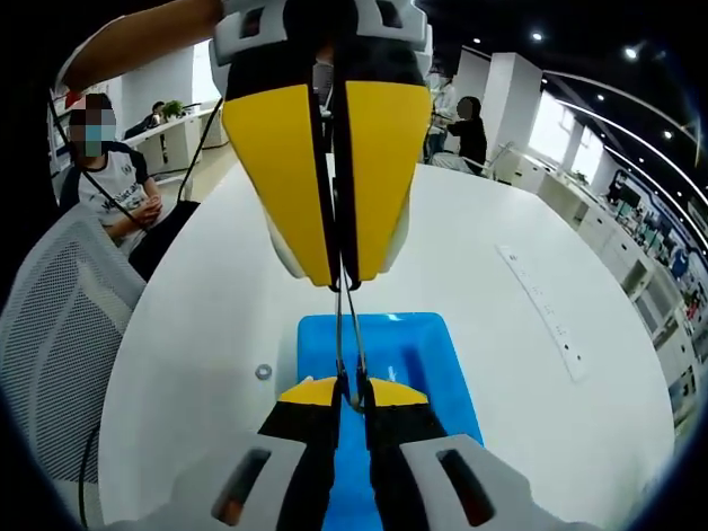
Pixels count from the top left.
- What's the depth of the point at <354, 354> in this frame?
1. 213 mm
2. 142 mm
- 1. 213 mm
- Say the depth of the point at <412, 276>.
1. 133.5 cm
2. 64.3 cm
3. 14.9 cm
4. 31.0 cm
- 4. 31.0 cm
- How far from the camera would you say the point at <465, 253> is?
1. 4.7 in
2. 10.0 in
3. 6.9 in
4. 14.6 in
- 4. 14.6 in
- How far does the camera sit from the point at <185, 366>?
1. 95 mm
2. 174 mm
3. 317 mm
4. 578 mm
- 2. 174 mm
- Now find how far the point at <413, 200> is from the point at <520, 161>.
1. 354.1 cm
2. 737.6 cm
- 1. 354.1 cm
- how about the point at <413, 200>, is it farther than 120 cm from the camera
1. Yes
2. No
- 2. No
